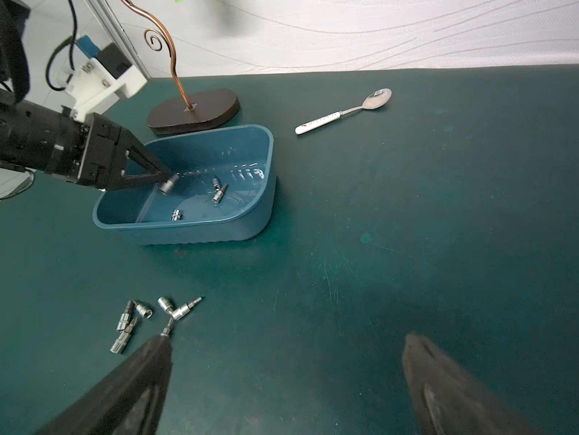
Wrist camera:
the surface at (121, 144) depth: 26.7 centimeters.
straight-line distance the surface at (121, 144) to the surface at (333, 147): 30.3 centimeters.
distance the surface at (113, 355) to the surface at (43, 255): 24.2 centimeters.
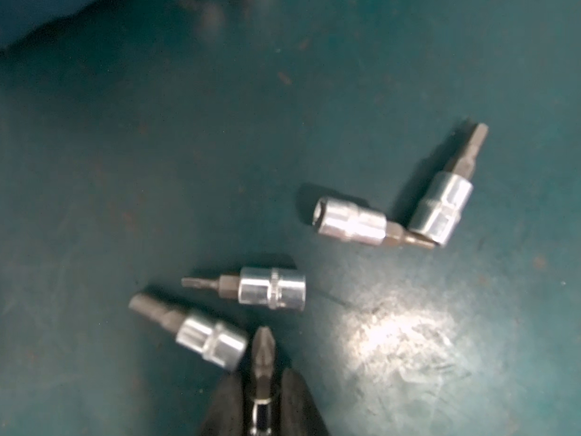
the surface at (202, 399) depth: 9.5 centimeters.
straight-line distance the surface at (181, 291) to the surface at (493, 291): 9.3 centimeters.
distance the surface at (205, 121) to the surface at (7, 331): 8.4 centimeters.
